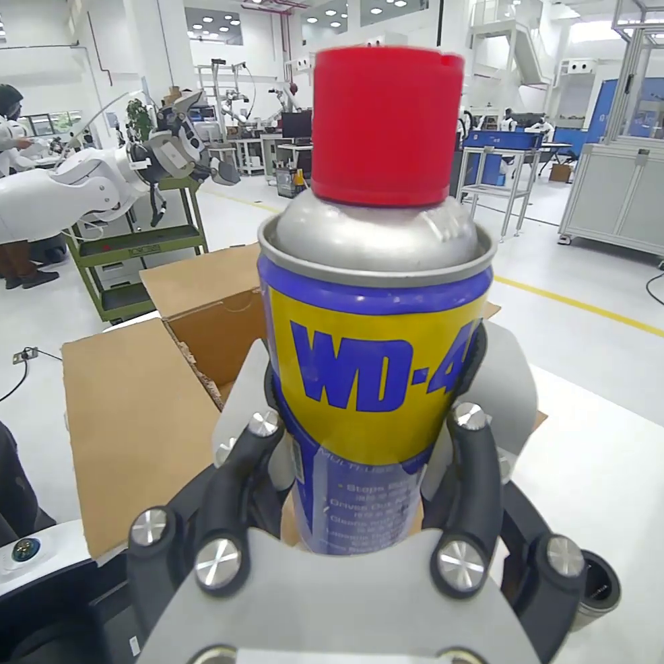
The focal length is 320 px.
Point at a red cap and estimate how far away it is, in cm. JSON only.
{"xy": [384, 126], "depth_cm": 6.2}
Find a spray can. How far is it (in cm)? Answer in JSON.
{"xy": [375, 267], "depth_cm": 6.9}
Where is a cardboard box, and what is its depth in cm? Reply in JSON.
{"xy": [147, 388], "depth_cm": 32.4}
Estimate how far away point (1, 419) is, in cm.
123.2
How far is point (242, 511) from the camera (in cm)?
7.0
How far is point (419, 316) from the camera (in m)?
0.069
